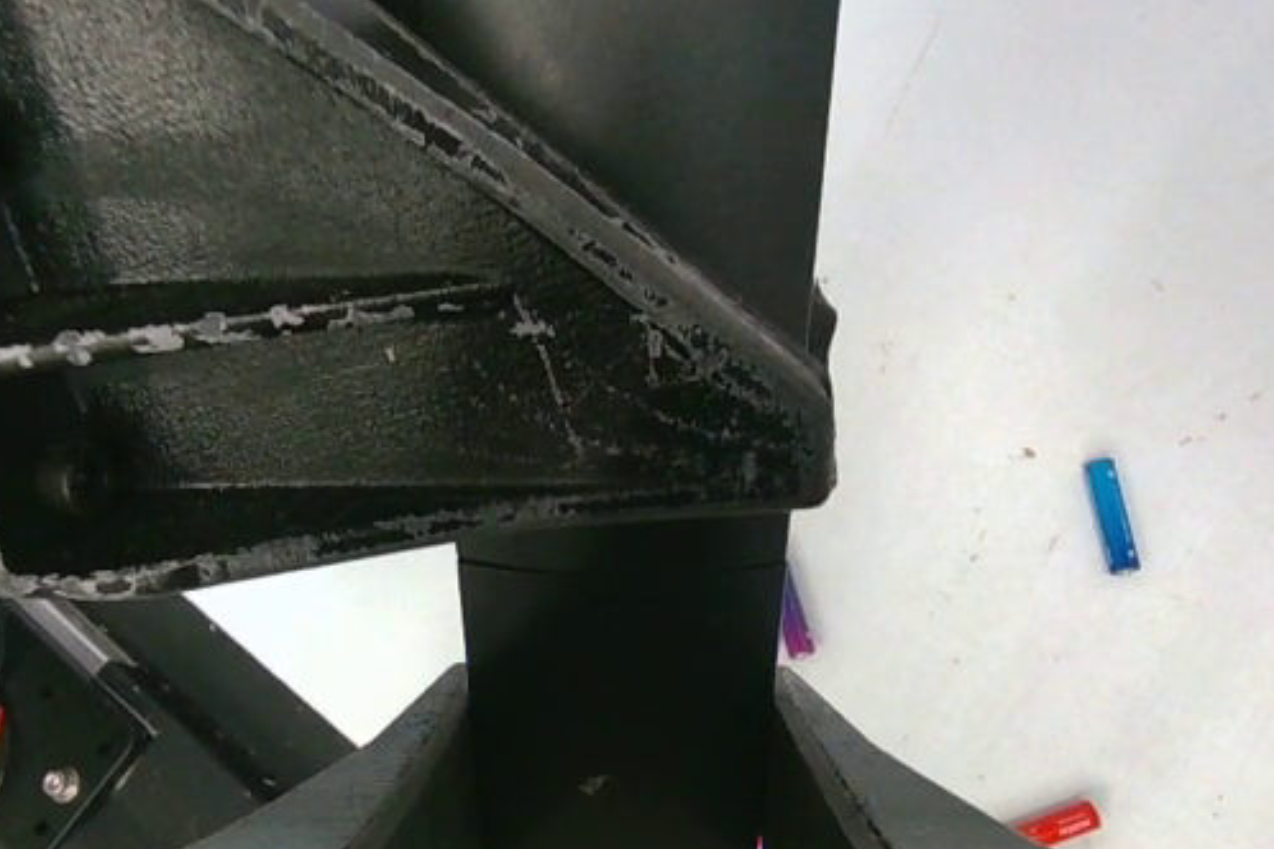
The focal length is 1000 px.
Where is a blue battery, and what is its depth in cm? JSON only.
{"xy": [1098, 474], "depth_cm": 36.9}
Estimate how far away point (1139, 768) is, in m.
0.346
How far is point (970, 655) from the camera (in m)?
0.367
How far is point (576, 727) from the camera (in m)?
0.129
